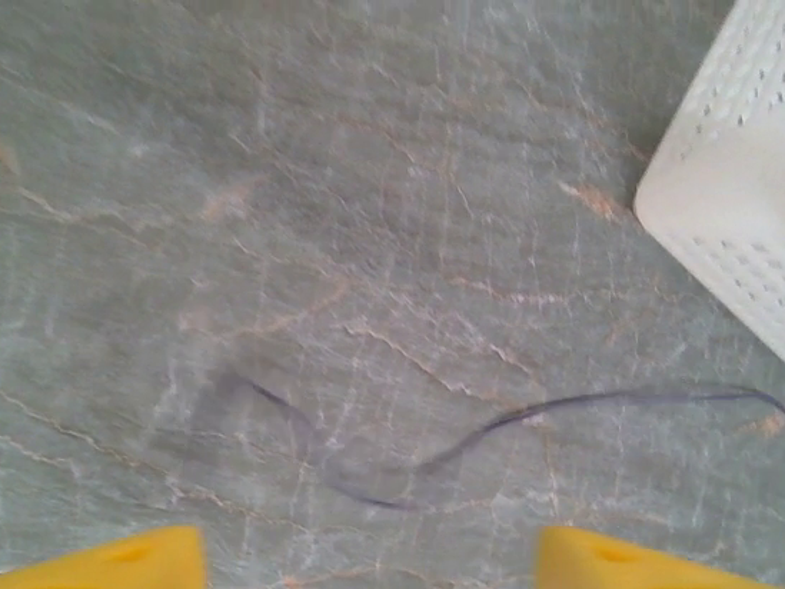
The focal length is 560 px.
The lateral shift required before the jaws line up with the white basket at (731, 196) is 0.125 m right.
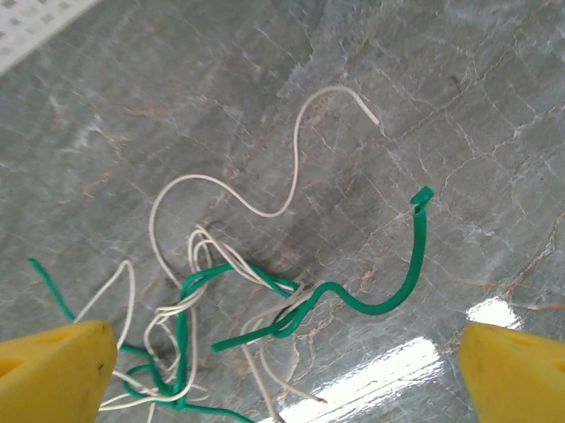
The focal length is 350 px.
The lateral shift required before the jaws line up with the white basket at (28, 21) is 0.132 m left.
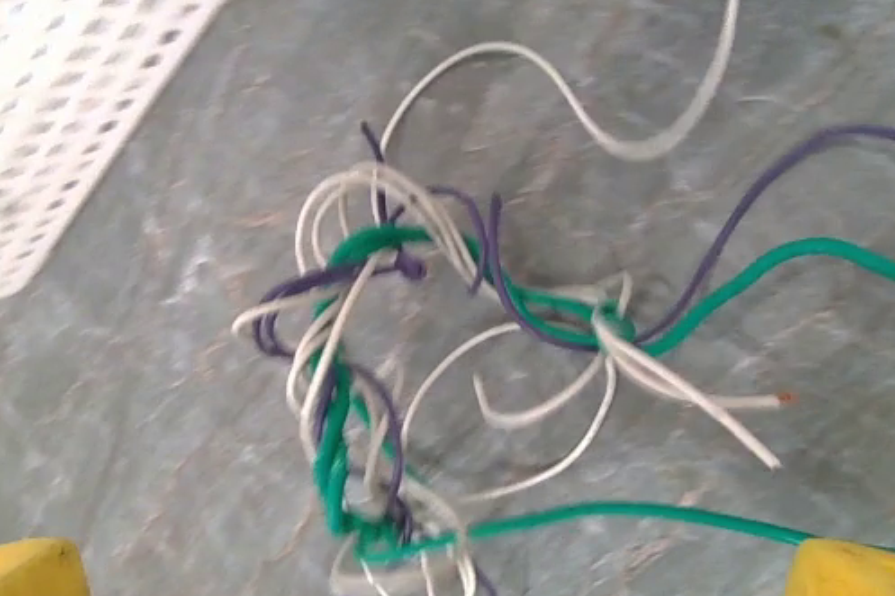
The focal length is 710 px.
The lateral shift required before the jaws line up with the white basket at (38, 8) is 0.099 m left.
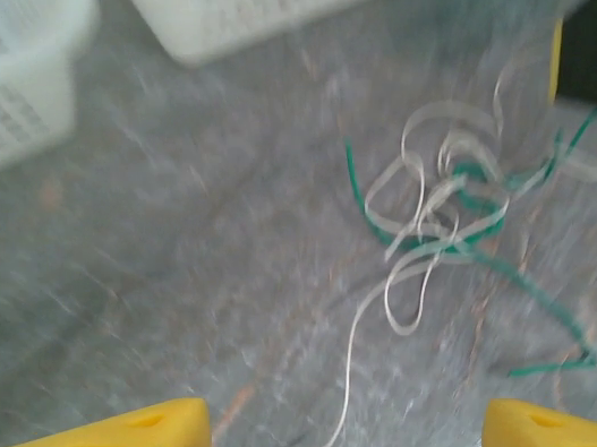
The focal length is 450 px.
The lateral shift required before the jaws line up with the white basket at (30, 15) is 0.188 m left.
